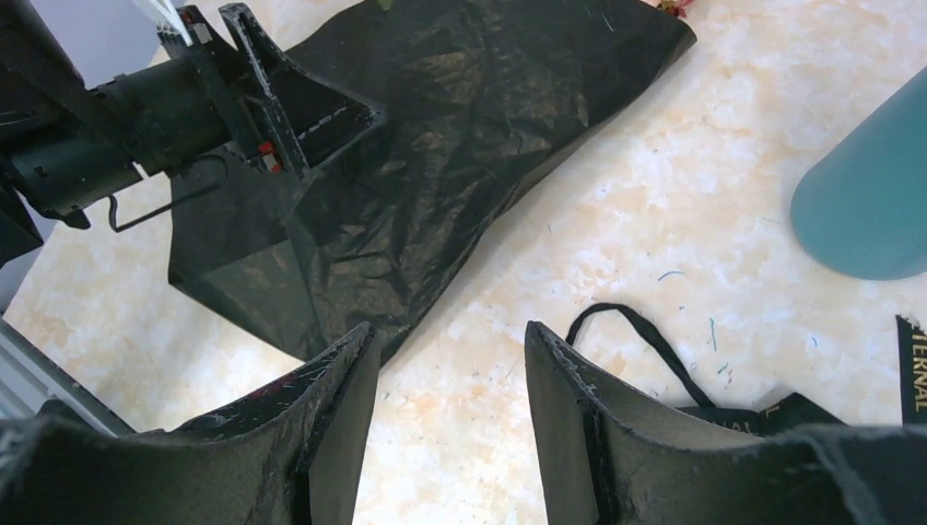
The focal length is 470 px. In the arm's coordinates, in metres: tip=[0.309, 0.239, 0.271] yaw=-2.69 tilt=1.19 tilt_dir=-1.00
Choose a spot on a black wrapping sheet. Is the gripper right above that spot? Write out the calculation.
Black wrapping sheet: at (500, 77)
Where the gripper would land: (542, 380)
Offset right in the image ≈ -0.014 m
Offset up in the image ≈ 0.231 m
Image right, in the arm's axes = (cos(yaw), sin(yaw)) = (cos(-2.69), sin(-2.69)) = (-0.900, -0.436)
Image up, in the arm's axes = (-sin(yaw), cos(yaw)) = (0.436, -0.900)
Move = offset right × image right + offset up × image up = -0.014 × (-0.900, -0.436) + 0.231 × (0.436, -0.900) = (0.113, -0.202) m
Goal = tip + move = (0.309, 0.239) + (0.113, -0.202) = (0.422, 0.037) m
Distance to move = √(0.113² + (-0.202)²) = 0.231 m
Lined up (within 0.02 m)? 0.231 ≥ 0.02, so no
